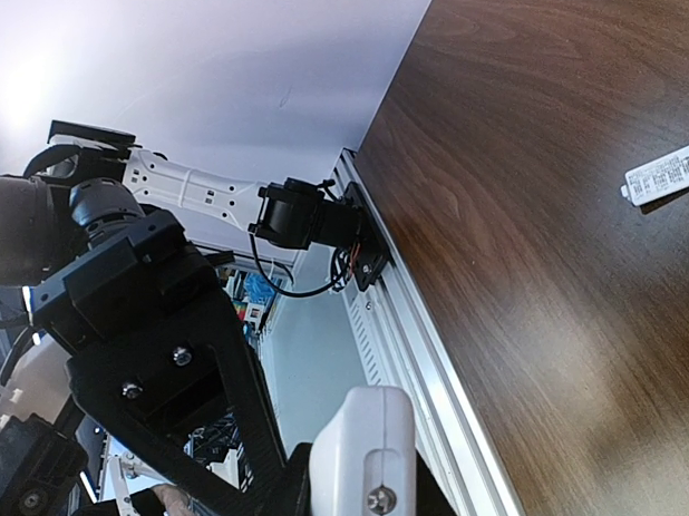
greater camera distance (the spot at (338,175), the spot at (521,222)) ... spot at (338,175)
viewer distance to the spot at (467,145) (cm) ... 35.8
distance the spot at (521,222) to the spot at (225,84) (cm) ... 51.3
est. distance the spot at (448,409) to the spot at (288,168) (cm) ... 52.0
the spot at (448,409) observed depth (cm) ... 30.3
farther object (the spot at (613,90) | the spot at (288,168)) ... spot at (288,168)
depth reading for the spot at (225,84) (cm) ... 56.3
measured distance the spot at (467,145) to the spot at (613,90) (cm) ... 16.8
